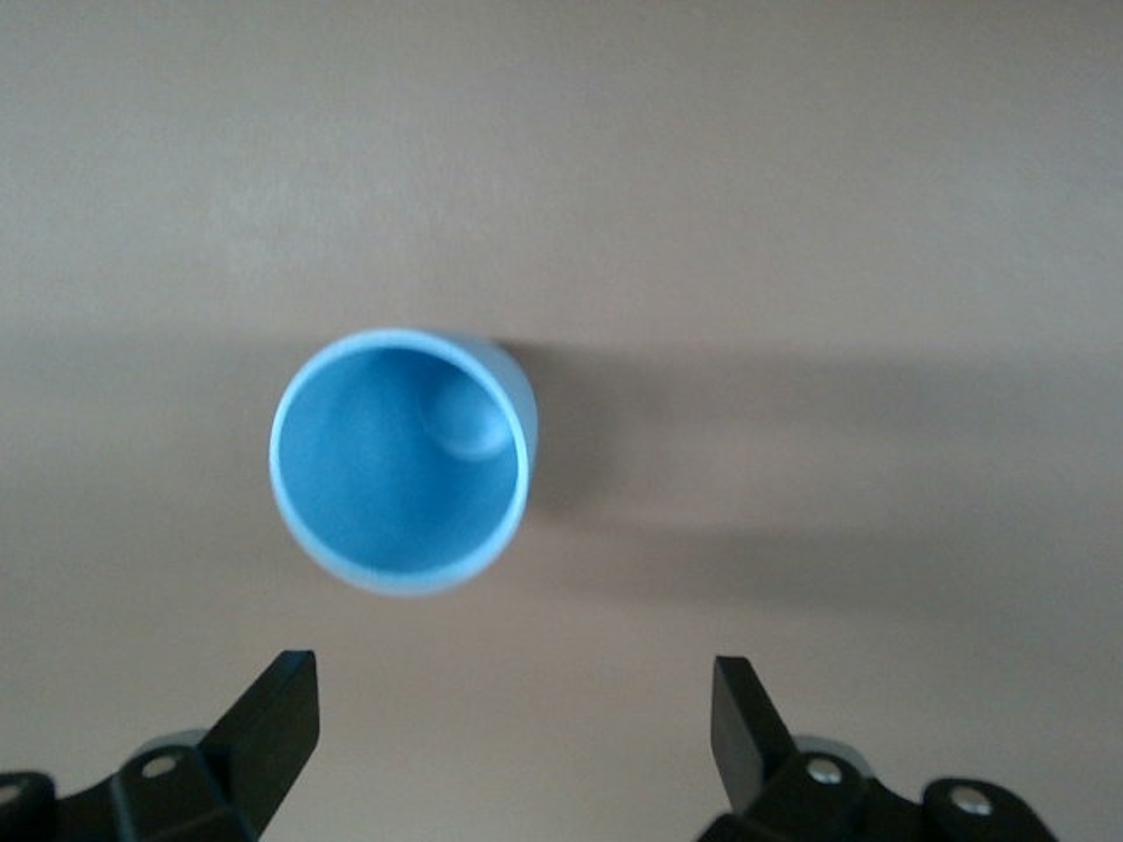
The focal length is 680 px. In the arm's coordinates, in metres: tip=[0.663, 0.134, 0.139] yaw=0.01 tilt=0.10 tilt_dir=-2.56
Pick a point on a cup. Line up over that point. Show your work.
Cup: pixel (400, 460)
Going straight down, the gripper lands at: (567, 498)
Error right in the image ≈ -0.065 m
Error up in the image ≈ 0.025 m
Image right, in the arm's axes = (cos(yaw), sin(yaw)) = (cos(0.01), sin(0.01)) = (1.000, 0.010)
Image up, in the arm's axes = (-sin(yaw), cos(yaw)) = (-0.010, 1.000)
Move = error right · image right + error up · image up = -0.065 · (1.000, 0.010) + 0.025 · (-0.010, 1.000) = (-0.065, 0.024) m
New position = tip + move = (0.663, 0.134) + (-0.065, 0.024) = (0.598, 0.158) m
Distance to move = √((-0.065)² + 0.024²) = 0.069 m
Already lined up (within 0.02 m)? 0.069 ≥ 0.02, so no
